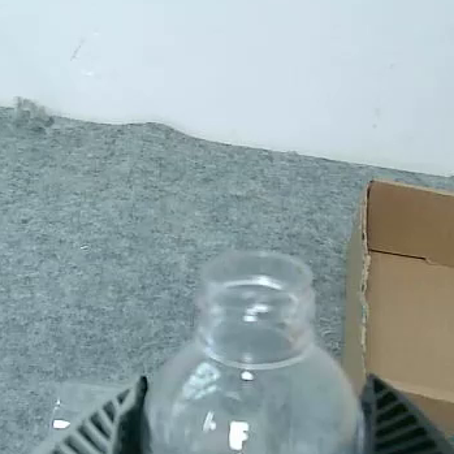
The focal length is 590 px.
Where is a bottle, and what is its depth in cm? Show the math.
Position in the image: (254, 426)
Edge pixels: (145, 429), (362, 429)
Span in the image = 362 - 145 = 217 px
True span ≈ 4.2 cm
Distance = focal length · true span / span in the image = 590 · 4.2 / 217 = 11.4 cm
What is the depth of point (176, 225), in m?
0.413
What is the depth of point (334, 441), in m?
0.109
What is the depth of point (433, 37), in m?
0.454
